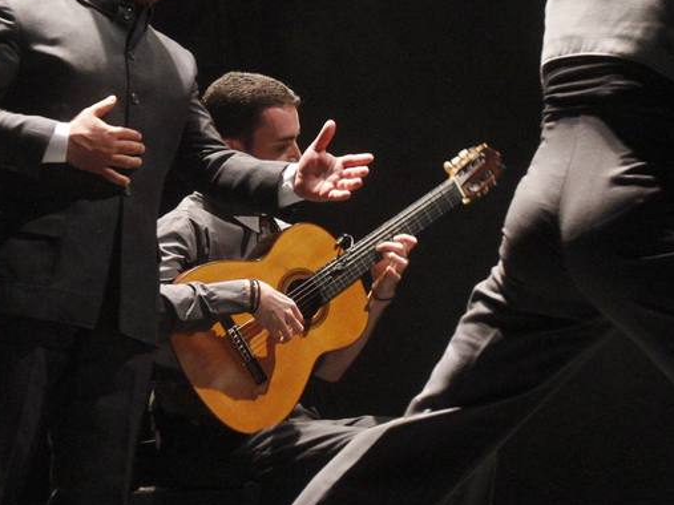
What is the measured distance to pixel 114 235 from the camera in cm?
451

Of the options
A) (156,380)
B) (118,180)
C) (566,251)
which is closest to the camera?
(566,251)

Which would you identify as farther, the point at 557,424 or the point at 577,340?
the point at 557,424

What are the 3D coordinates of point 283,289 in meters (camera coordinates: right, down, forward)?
(-0.14, 0.09, 5.64)

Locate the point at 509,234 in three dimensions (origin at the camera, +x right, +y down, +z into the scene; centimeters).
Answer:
(28, -3, 354)

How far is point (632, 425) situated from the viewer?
6.06 meters

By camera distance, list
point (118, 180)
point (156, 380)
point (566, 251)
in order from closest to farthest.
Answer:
point (566, 251) < point (118, 180) < point (156, 380)

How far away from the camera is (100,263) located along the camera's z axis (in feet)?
14.7

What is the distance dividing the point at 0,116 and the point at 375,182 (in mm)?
2445

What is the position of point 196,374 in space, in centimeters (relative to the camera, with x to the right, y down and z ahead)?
(-35, 30, 538)

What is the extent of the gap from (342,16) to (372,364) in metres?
1.09

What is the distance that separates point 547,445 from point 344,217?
1.01m

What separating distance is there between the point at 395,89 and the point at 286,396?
143 cm

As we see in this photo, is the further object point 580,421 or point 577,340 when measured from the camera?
point 580,421

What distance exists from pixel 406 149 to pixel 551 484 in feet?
3.67

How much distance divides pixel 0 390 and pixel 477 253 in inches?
91.1

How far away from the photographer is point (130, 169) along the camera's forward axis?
443cm

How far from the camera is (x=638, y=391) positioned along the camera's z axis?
19.9ft

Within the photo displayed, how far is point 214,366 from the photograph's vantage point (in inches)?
214

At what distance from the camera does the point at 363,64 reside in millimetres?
6690

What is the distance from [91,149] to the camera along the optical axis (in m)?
4.30

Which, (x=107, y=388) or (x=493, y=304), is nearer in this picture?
(x=493, y=304)

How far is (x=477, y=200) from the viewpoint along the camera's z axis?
6.37m
